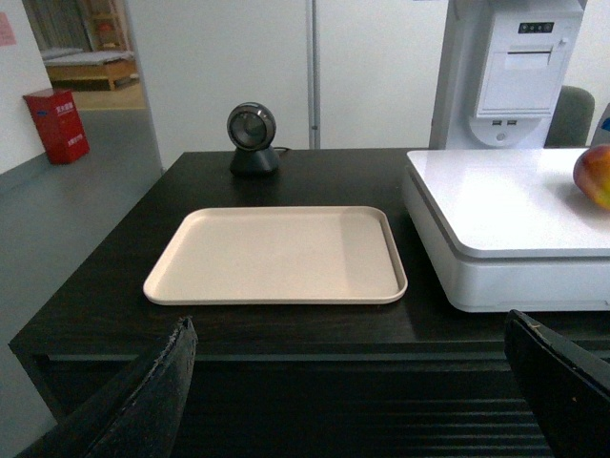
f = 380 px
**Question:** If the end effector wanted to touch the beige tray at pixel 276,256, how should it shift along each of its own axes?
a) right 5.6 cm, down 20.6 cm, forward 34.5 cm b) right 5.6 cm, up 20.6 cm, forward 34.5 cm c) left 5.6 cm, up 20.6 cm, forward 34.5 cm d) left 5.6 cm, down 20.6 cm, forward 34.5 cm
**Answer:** d

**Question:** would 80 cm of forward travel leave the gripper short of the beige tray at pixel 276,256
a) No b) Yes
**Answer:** a

